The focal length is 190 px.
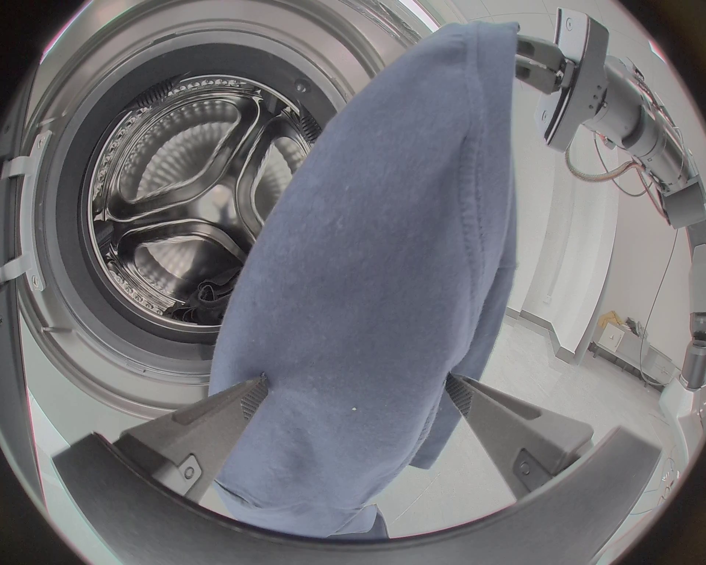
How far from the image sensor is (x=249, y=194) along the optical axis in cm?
34.9

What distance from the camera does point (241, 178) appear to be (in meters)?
0.33

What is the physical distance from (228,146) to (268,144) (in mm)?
91

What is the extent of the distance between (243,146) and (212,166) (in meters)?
0.08

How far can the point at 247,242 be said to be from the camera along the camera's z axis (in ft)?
1.28

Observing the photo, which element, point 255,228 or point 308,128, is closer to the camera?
point 308,128

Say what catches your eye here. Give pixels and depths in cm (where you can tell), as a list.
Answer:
- garment (367,280)
- drum (177,199)
- dark clothes (209,301): 19.7 cm

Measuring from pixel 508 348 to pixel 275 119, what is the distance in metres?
1.63

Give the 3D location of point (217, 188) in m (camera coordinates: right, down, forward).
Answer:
(-0.266, -0.183, 0.303)

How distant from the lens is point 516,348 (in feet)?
3.36

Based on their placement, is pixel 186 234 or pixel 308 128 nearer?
pixel 308 128

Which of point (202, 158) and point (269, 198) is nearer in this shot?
point (202, 158)

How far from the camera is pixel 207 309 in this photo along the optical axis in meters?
0.19

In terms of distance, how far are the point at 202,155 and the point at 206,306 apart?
1.006ft

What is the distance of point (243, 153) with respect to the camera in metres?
0.31

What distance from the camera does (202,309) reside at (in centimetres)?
19.1

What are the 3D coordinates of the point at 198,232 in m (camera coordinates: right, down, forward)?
(-0.315, -0.100, 0.318)

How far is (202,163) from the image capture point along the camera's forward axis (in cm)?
26.9
